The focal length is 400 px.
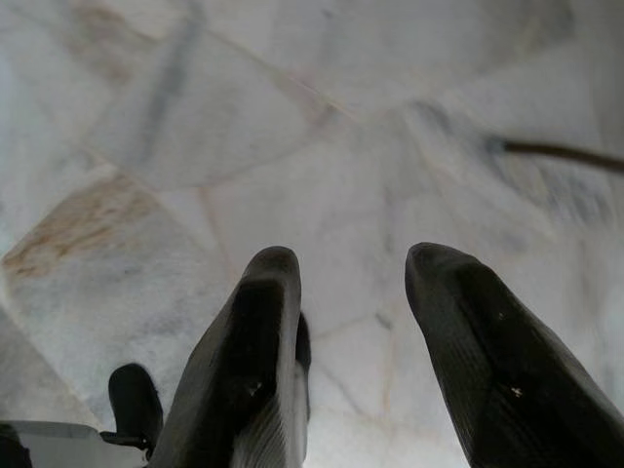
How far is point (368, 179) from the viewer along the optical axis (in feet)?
2.31

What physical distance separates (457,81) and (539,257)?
1.272 feet

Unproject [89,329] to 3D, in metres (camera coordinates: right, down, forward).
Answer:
(-0.382, 0.166, 0.672)

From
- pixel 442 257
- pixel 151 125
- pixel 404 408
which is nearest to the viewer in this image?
pixel 442 257

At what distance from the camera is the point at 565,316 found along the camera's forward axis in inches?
25.83

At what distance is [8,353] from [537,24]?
1.24m

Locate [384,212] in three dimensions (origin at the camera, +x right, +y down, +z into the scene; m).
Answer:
(0.127, -0.035, 0.691)

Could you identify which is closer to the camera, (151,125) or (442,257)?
(442,257)

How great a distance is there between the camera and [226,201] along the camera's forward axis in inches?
27.61

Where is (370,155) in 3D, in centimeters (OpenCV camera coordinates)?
(10.7, -13.9, 71.6)

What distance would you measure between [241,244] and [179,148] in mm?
215

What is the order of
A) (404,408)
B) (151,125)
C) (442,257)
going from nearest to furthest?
(442,257)
(404,408)
(151,125)

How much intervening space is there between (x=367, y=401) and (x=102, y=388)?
44.0cm

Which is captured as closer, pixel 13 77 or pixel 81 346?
pixel 81 346

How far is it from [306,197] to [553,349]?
2.115 feet

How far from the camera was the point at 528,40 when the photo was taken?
2.830 feet

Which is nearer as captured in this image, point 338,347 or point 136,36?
point 338,347

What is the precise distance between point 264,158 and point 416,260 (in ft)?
2.12

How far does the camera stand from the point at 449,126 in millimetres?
750

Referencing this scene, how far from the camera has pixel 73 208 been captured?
0.71 meters

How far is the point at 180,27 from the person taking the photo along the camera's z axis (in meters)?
0.82

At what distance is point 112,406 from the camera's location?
64.2 cm

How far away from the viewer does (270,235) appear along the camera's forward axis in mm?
690
